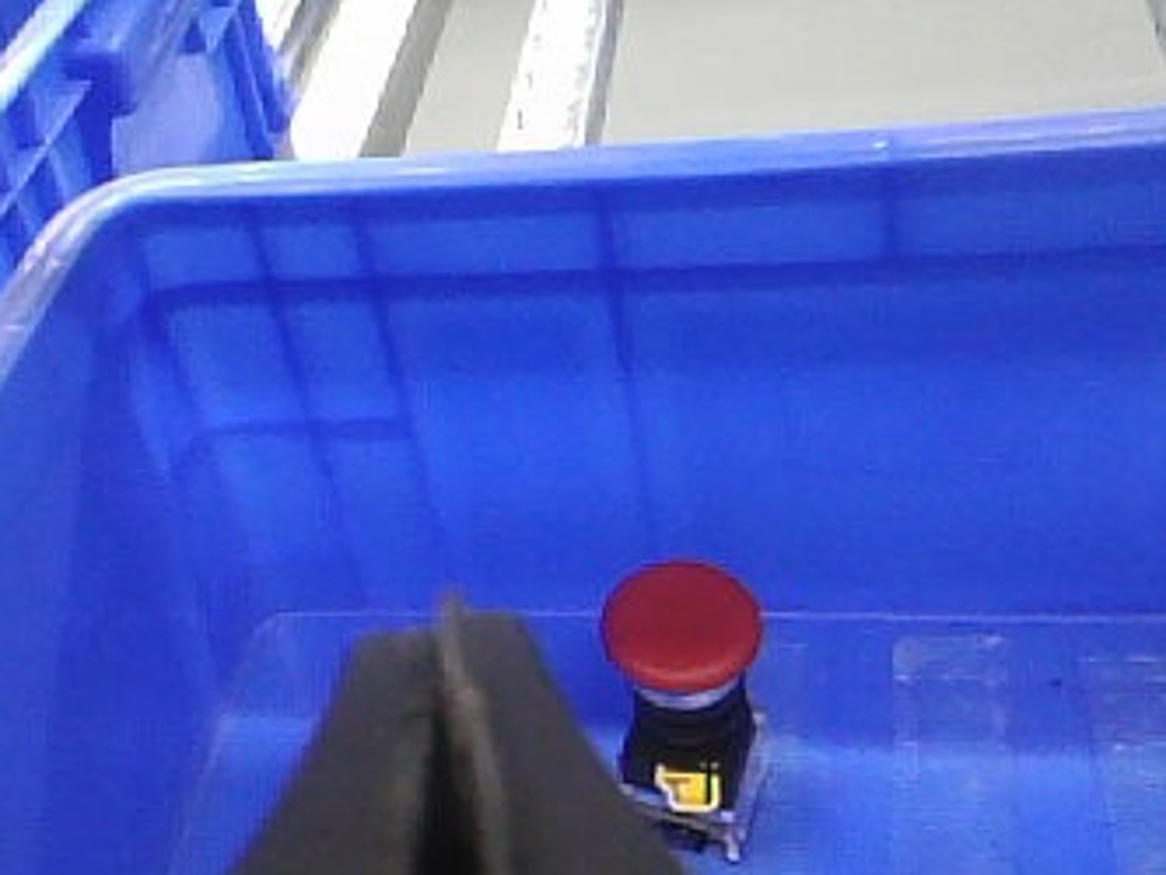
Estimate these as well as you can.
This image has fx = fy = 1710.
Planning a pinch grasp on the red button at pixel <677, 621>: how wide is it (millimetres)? It measures about 37 millimetres.
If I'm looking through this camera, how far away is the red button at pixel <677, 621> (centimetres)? 40.4 centimetres, roughly.
